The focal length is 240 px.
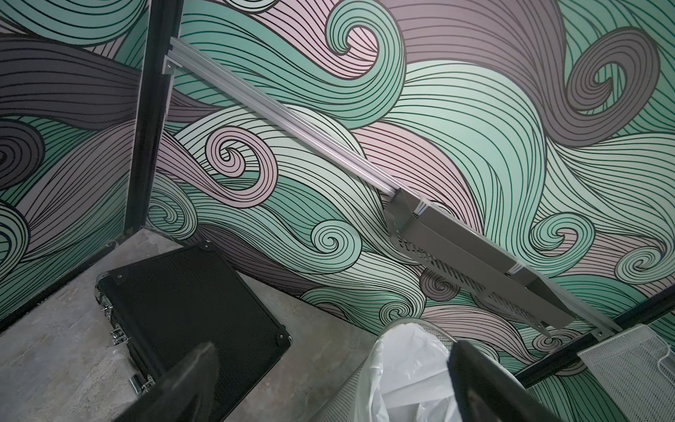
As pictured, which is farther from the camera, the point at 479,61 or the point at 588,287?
the point at 588,287

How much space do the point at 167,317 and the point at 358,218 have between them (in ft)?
1.340

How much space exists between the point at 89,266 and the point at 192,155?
0.281 m

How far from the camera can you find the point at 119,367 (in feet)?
1.208

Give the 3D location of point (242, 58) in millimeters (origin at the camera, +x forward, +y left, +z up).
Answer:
(433, 167, 271)

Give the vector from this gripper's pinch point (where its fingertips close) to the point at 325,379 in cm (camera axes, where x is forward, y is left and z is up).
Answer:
(43.0, 1.8, -29.2)

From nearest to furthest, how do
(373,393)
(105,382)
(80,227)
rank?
(373,393)
(105,382)
(80,227)

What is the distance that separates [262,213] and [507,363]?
0.883 metres

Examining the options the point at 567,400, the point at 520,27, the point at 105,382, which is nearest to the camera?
the point at 105,382

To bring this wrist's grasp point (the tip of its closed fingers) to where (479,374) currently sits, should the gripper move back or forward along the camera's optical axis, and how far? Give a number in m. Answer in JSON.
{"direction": "back", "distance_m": 0.019}

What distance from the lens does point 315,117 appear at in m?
0.469

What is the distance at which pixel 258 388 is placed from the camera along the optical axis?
44.7cm

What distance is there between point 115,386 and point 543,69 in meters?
0.843

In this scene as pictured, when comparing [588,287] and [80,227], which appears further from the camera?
[588,287]

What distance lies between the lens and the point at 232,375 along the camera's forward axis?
383 mm

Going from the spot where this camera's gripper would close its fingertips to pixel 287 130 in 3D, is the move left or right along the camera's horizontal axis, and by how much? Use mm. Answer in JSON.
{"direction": "left", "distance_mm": 88}

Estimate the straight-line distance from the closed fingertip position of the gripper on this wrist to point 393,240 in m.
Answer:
0.335

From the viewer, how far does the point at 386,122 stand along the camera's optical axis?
0.464 meters

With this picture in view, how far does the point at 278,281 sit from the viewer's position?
668 mm

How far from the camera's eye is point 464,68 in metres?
0.415

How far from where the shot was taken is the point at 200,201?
0.567 meters

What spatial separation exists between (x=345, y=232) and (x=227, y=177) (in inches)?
11.79

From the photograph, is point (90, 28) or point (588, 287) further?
point (588, 287)

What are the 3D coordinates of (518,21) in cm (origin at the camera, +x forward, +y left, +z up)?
(38.4, -30.2, 29.5)

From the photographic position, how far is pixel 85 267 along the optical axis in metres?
0.466

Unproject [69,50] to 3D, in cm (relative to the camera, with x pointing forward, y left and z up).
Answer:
(30.5, 34.1, 20.0)

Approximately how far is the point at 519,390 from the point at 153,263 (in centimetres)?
55.3
